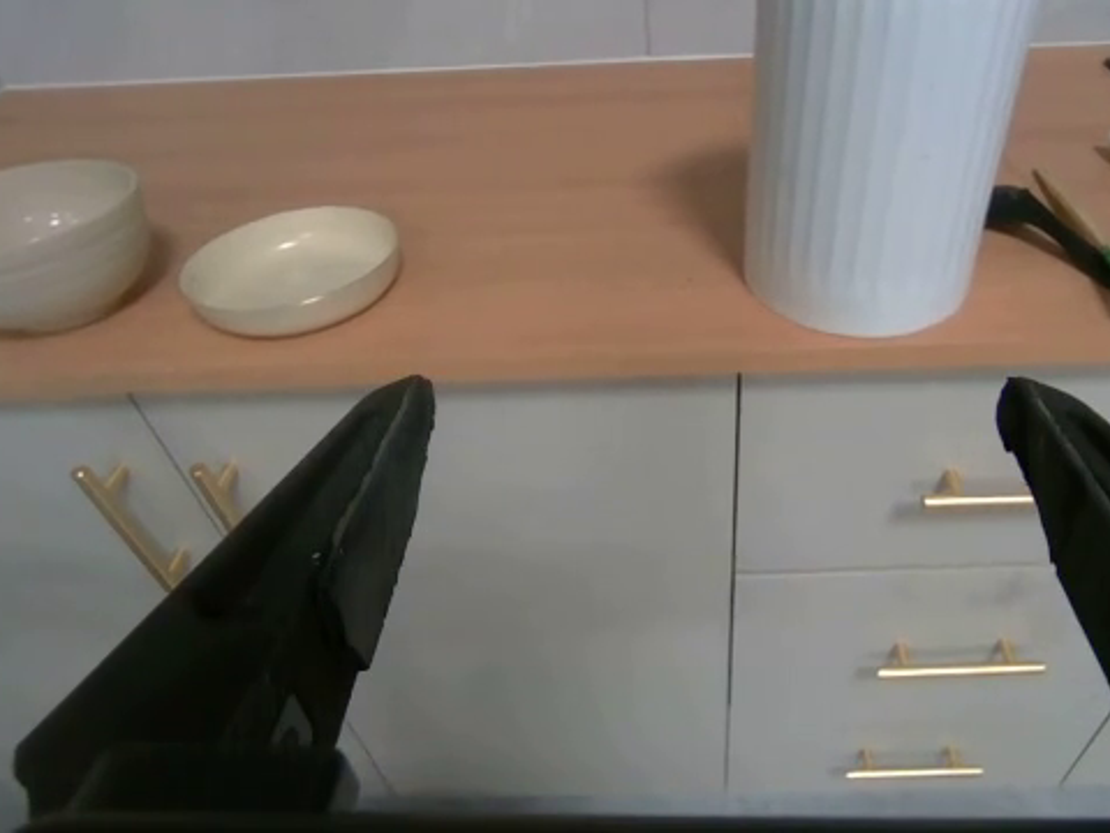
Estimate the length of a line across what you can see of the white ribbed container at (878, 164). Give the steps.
Real span ~ 12.8 cm
Opposite edges: (752, 158), (995, 170)
Span in the image = sqrt((995 - 752)**2 + (170 - 158)**2) = 243 px
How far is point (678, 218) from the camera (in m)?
0.558
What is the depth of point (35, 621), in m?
0.653
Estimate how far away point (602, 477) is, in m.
0.517
